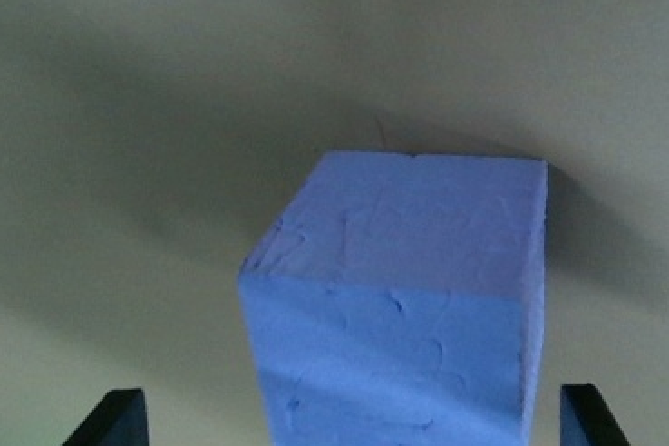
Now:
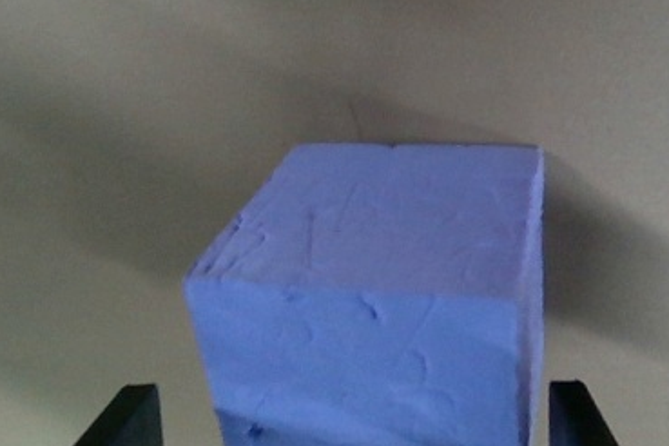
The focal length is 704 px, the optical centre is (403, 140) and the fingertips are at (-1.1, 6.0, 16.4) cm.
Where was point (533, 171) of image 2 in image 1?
[538, 182]
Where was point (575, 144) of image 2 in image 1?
[577, 155]
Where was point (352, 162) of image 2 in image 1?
[378, 169]
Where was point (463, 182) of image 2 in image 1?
[476, 191]
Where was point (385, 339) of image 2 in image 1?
[408, 329]
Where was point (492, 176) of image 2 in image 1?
[501, 187]
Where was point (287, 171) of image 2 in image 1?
[320, 177]
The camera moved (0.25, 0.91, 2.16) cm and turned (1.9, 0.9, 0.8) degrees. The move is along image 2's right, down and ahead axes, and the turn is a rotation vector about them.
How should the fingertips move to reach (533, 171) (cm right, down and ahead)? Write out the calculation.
Same point in image 1: (538, 182)
Lens distortion: small
Without the rotation = (538, 182) rotated by (-1.9, -0.9, -0.8) degrees = (528, 204)
Disparity in y = 204 - 171 = 33 px
Pixels from centre = 204 - 140 = 64 px
Depth = (focal length × move down - pixels from centre × move ahead) / disparity = (704 × 0.91 - 64 × 2.16) / 33 = (640.64 - 138.24) / 33 = 502.4 / 33 = 15.2 cm
Right of the camera = (x - centre x) × depth / focal length = (533 - 403) × 15.2 / 704 = 2.8 cm
Down from the camera = (y - centre y) × depth / focal length = (171 - 140) × 15.2 / 704 = 0.7 cm
Offset = (right, down, depth) - fingertips = (2.8, 0.7, 15.2) - (-1.1, 6.0, 16.4) = (3.9, -5.3, -1.2) cm
Is that point where the fingertips would close? no
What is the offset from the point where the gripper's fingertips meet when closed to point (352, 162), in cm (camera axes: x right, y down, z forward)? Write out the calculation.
Same point in image 1: (378, 169)
Lens distortion: small
Without the rotation = (378, 169) rotated by (-1.9, -0.9, -0.8) degrees = (367, 193)
Disparity in y = 193 - 162 = 31 px
Pixels from centre = 193 - 140 = 53 px
Depth = (focal length × move down - pixels from centre × move ahead) / disparity = (704 × 0.91 - 53 × 2.16) / 31 = (640.64 - 114.48) / 31 = 526.16 / 31 = 17.0 cm
Right of the camera = (x - centre x) × depth / focal length = (352 - 403) × 17.0 / 704 = -1.2 cm
Down from the camera = (y - centre y) × depth / focal length = (162 - 140) × 17.0 / 704 = 0.5 cm
Offset = (right, down, depth) - fingertips = (-1.2, 0.5, 17.0) - (-1.1, 6.0, 16.4) = (-0.1, -5.5, 0.6) cm
Is that point where the fingertips would close? no
